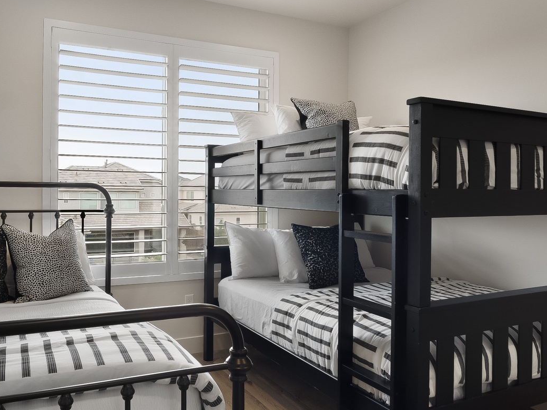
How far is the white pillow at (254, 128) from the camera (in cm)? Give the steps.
Endpoints: (235, 126), (276, 126)
True span ~ 26.8 cm
Apparent span = 276 - 235 = 41 px
Focal length ~ 470 px
Depth = focal length * true span / apparent span = 470 * 26.8 / 41 = 307.2 cm
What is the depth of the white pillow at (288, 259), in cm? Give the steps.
Endpoints: (282, 229), (294, 282)
True span ~ 34.8 cm
Apparent span = sqrt((294 - 282)**2 + (282 - 229)**2) = 54 px
Depth = focal length * true span / apparent span = 470 * 34.8 / 54 = 302.9 cm
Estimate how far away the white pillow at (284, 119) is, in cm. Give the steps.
Endpoints: (278, 104), (284, 133)
True span ~ 18.6 cm
Apparent span = sqrt((284 - 278)**2 + (133 - 104)**2) = 30 px
Depth = focal length * true span / apparent span = 470 * 18.6 / 30 = 291.4 cm
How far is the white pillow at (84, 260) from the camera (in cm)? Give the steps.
Endpoints: (77, 230), (91, 285)
True span ~ 32.1 cm
Apparent span = sqrt((91 - 77)**2 + (285 - 230)**2) = 57 px
Depth = focal length * true span / apparent span = 470 * 32.1 / 57 = 264.7 cm
